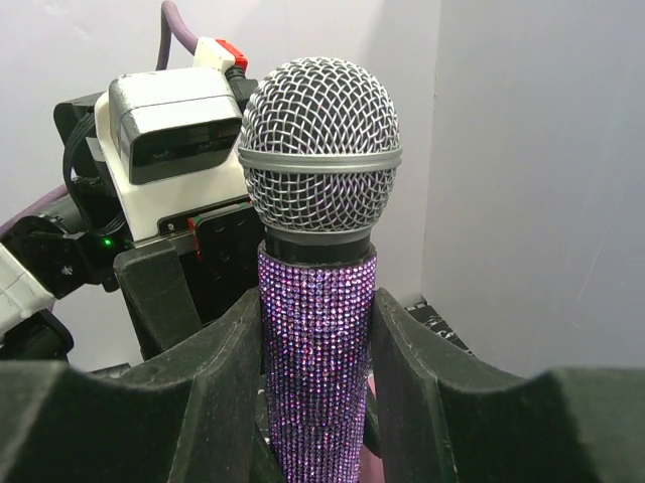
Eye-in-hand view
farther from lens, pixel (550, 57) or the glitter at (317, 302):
pixel (550, 57)
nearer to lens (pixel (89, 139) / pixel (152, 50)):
pixel (89, 139)
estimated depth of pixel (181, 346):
9.0 centimeters
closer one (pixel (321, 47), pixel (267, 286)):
pixel (267, 286)
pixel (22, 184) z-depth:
66.5 centimeters
